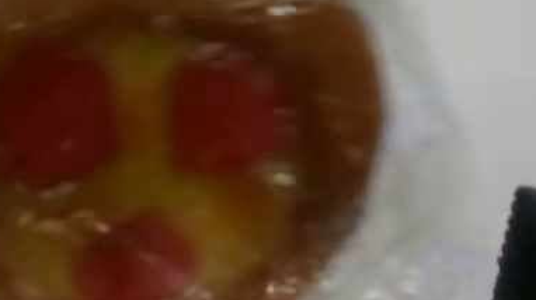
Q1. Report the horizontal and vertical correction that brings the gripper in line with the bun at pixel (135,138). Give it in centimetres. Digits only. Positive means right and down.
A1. [-0.8, -1.7]

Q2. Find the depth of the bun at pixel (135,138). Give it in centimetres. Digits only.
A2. 11.8

